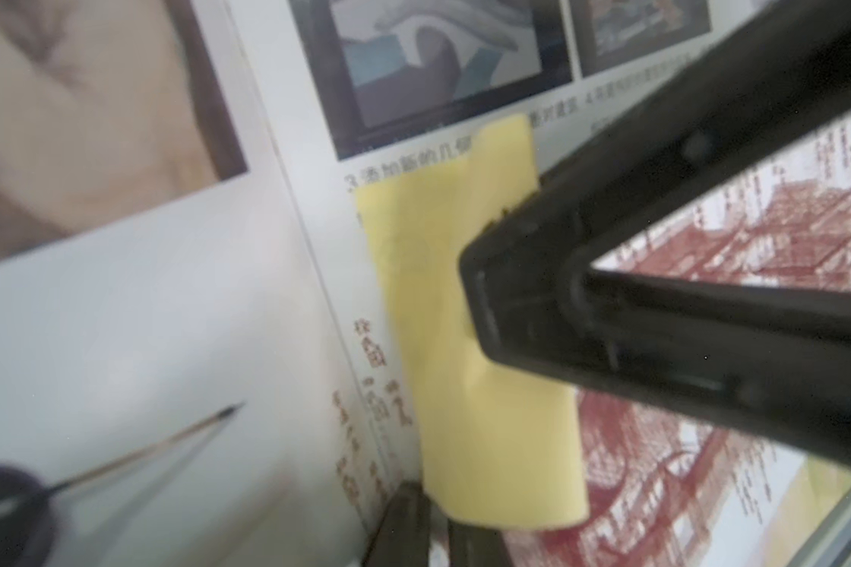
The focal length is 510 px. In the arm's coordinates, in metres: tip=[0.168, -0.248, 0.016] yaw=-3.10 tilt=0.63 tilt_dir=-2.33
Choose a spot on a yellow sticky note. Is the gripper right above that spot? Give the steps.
Yellow sticky note: at (479, 392)
Going straight down, the gripper lands at: (441, 510)
Gap right in the picture: about 0.005 m
Gap up in the picture: about 0.023 m
Picture right, in the arm's axes = (cos(yaw), sin(yaw)) = (cos(-3.10), sin(-3.10)) = (-0.999, -0.042)
Picture up, in the arm's axes = (-sin(yaw), cos(yaw)) = (0.042, -0.999)
Move = gap right * picture right + gap up * picture up = 0.005 * (-0.999, -0.042) + 0.023 * (0.042, -0.999) = (-0.004, -0.023) m
Target = tip + move = (0.168, -0.248) + (-0.004, -0.023) = (0.164, -0.271) m
Distance to move = sqrt((-0.004)^2 + (-0.023)^2) = 0.023 m
Lined up (within 0.02 m)? 0.023 >= 0.02, so no
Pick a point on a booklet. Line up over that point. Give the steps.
Booklet: at (34, 378)
Going straight down, the gripper lands at: (441, 510)
Gap right in the picture: about -0.059 m
Gap up in the picture: about 0.034 m
Picture right, in the arm's axes = (cos(yaw), sin(yaw)) = (cos(-3.10), sin(-3.10)) = (-0.999, -0.042)
Picture up, in the arm's axes = (-sin(yaw), cos(yaw)) = (0.042, -0.999)
Move = gap right * picture right + gap up * picture up = -0.059 * (-0.999, -0.042) + 0.034 * (0.042, -0.999) = (0.060, -0.031) m
Target = tip + move = (0.168, -0.248) + (0.060, -0.031) = (0.228, -0.279) m
Distance to move = sqrt(0.060^2 + (-0.031)^2) = 0.068 m
Lined up already (within 0.02 m)? 0.068 >= 0.02, so no
